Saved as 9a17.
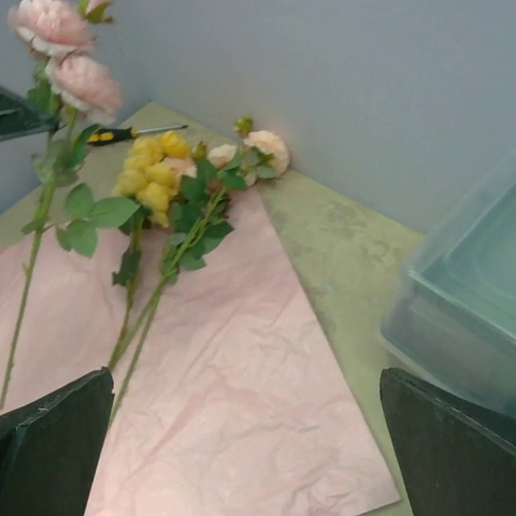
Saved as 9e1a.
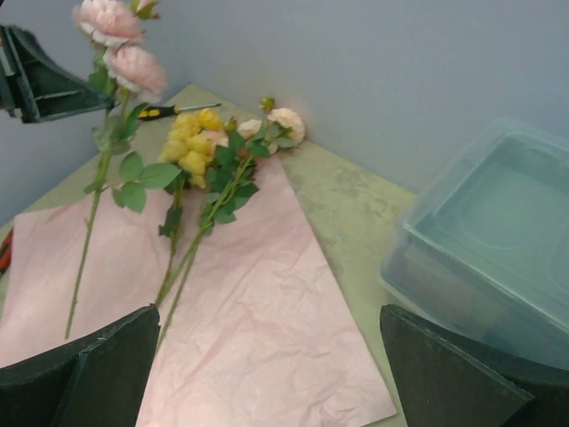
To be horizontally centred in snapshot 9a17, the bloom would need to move right.
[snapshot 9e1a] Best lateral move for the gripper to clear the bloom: right.
